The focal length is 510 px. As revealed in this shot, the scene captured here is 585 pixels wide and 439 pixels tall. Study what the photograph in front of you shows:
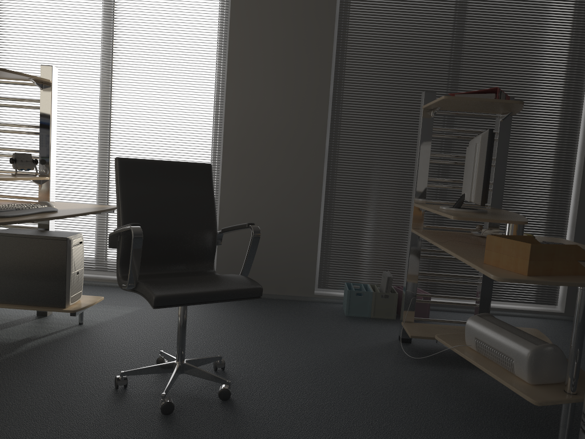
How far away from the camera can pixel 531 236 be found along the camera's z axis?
2081 mm

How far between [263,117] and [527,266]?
2.55 meters

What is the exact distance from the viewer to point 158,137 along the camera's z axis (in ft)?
13.6

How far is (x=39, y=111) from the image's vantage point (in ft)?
13.6

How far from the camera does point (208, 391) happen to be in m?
2.35

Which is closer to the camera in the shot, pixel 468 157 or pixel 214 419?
pixel 214 419

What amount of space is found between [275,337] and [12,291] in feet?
5.18

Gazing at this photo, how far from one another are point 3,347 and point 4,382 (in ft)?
1.49

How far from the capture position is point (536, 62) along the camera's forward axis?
3917 mm

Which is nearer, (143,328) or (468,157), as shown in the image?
(468,157)

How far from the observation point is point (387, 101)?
3.96m

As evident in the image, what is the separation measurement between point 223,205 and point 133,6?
1685 mm

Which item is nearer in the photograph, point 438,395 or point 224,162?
point 438,395

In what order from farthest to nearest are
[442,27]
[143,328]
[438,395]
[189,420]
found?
[442,27] > [143,328] > [438,395] > [189,420]

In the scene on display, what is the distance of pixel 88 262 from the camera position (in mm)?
4138

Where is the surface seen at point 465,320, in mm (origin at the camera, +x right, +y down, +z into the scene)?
(1302, 760, 3818)

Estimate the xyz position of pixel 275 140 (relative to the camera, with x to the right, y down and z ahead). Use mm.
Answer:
(-131, -615, 3940)

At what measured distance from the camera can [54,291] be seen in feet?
9.75

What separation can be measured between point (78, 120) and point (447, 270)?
318cm

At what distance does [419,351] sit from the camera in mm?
3079

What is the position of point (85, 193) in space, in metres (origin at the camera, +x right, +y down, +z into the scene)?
(-1.67, -0.21, 4.07)

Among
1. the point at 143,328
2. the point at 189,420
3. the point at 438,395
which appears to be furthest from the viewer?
the point at 143,328

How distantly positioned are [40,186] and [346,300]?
2193 millimetres
